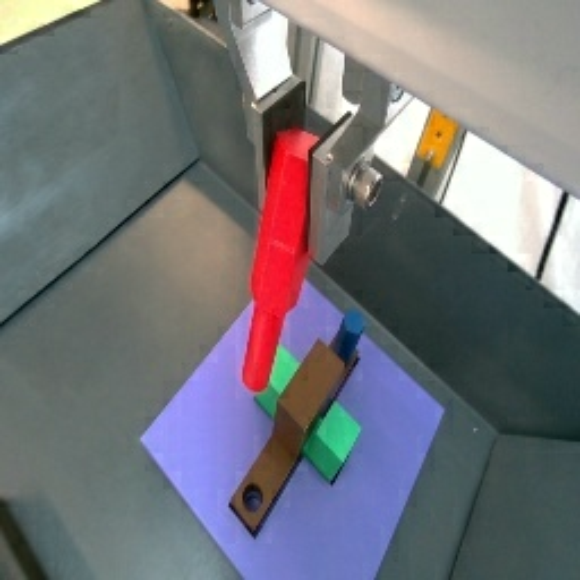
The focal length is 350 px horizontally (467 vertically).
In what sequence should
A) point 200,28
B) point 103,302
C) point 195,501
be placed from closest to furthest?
point 195,501
point 103,302
point 200,28

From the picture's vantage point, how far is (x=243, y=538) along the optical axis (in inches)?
12.55

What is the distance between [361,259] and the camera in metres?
0.479

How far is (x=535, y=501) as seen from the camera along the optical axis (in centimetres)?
36.0

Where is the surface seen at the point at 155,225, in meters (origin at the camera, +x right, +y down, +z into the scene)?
(-0.193, -0.072, 0.531)

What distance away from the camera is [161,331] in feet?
1.499

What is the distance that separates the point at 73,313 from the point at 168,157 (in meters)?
0.229

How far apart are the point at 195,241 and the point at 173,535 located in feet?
0.964

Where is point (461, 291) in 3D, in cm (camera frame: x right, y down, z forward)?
(20.6, 0.2, 40.8)

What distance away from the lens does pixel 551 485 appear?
0.361 m

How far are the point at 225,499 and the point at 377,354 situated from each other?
0.204 metres

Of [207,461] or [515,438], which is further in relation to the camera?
[515,438]

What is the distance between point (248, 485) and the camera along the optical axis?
332mm

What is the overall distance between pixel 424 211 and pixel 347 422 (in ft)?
0.676

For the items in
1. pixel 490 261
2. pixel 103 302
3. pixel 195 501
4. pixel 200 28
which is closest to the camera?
pixel 195 501

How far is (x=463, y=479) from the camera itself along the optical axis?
0.413 metres

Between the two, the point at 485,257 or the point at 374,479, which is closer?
the point at 374,479

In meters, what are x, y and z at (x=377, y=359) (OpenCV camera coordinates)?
(0.108, 0.061, 0.409)

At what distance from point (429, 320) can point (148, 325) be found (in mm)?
361

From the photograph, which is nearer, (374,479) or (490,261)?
(374,479)

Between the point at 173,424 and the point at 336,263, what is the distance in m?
0.274

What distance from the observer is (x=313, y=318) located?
424mm

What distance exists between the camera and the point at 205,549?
358mm
